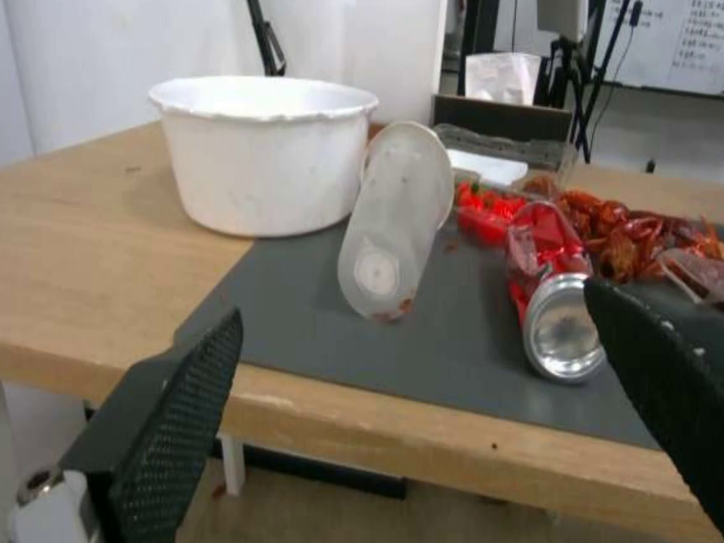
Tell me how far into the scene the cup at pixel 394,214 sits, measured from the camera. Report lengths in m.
0.290 m
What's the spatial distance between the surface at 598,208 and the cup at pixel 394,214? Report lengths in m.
0.302 m
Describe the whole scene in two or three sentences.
A light wooden table is partly covered by a dark grey mat, with a white tub at the left and a translucent cup and a crushed red can lying on the mat. Clear plastic containers and a heap of reddish food scraps sit toward the back and right. Two black gripper jaws reach in from the lower edges, and a whiteboard with writing hangs in the background.
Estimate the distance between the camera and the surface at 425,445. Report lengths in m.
0.215 m
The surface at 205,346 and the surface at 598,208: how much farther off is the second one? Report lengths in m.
0.366 m
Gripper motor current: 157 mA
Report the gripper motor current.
The gripper motor current is 157 mA.
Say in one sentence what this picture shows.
A gripper's dark jaws face a messy wooden table holding a white tub, a translucent plastic cup lying on its side, a crumpled red can and a pile of reddish food scraps.
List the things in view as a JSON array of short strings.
["white plastic tub", "translucent plastic cup", "crumpled red can", "clear plastic containers", "pile of reddish food scraps", "dark grey mat", "wooden table", "black gripper jaws", "whiteboard with writing", "black stand"]
